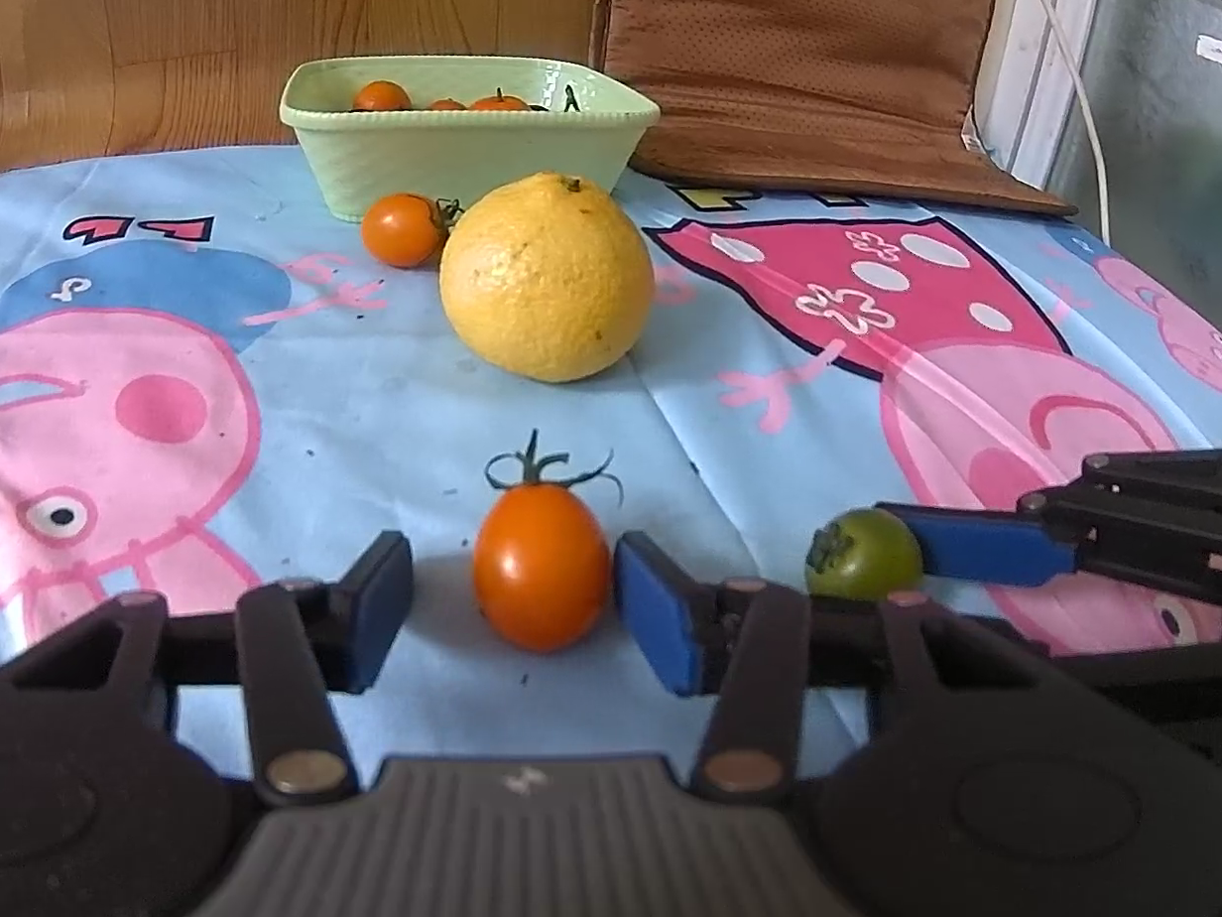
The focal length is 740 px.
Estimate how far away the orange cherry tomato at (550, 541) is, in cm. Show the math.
Physical span ≈ 2.6 cm
Edge pixels: (475, 541), (605, 541)
Apparent span = 605 - 475 = 130 px
Distance from the camera = focal length · physical span / apparent span = 740 · 2.6 / 130 = 14.8 cm
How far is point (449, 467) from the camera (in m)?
0.193
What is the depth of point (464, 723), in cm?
13.5
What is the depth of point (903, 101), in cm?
52.9
